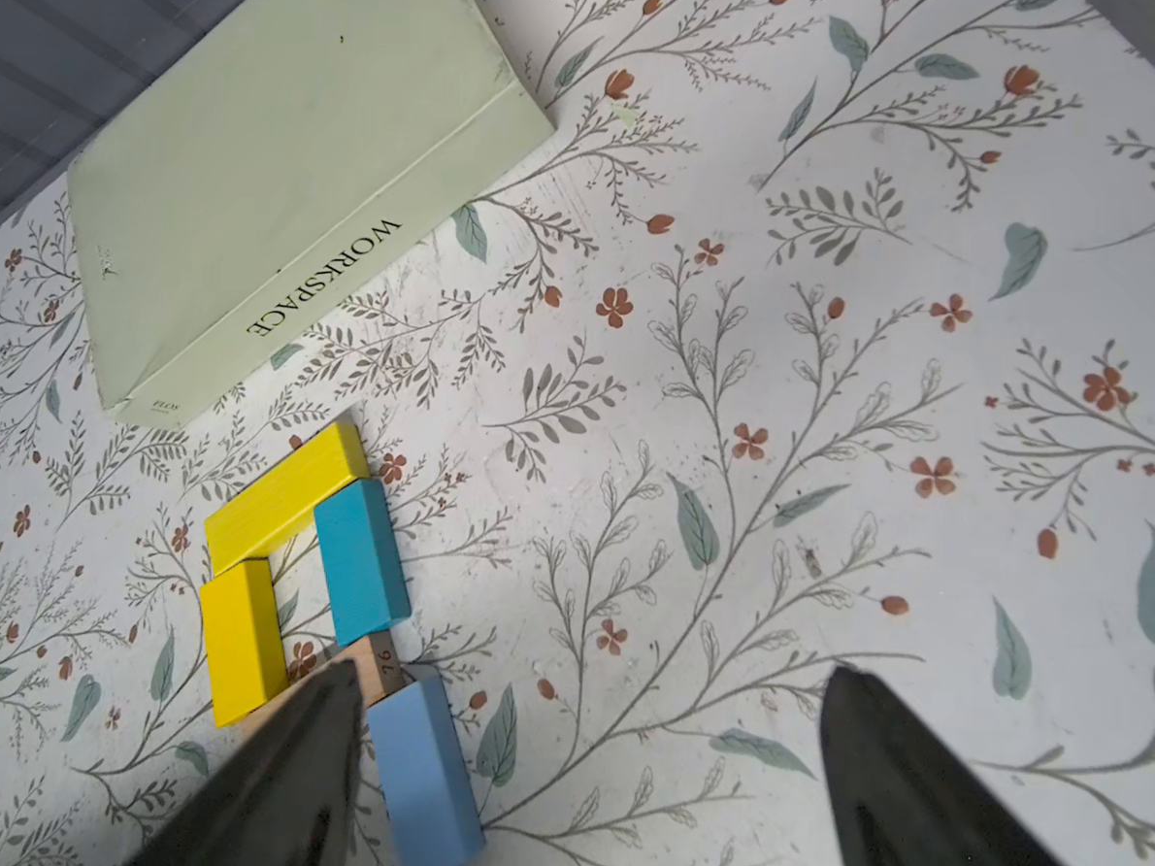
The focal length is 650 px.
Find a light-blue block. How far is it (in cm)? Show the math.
Location: (410, 720)
Edges: (383, 791), (465, 770)
Apparent span = √((465 - 383)² + (791 - 770)²) = 85 px
Real span ≈ 3.3 cm
Depth = focal length × real span / apparent span = 650 × 3.3 / 85 = 25.2 cm
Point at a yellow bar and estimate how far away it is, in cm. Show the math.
Location: (248, 530)
Edges: (210, 556), (360, 445)
Apparent span = √((360 - 210)² + (556 - 445)²) = 187 px
Real span ≈ 9.4 cm
Depth = focal length × real span / apparent span = 650 × 9.4 / 187 = 32.7 cm
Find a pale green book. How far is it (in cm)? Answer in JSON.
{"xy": [346, 110], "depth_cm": 32.8}
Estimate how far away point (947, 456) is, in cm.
22.4
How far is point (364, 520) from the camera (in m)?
0.293
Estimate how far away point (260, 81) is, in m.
0.360
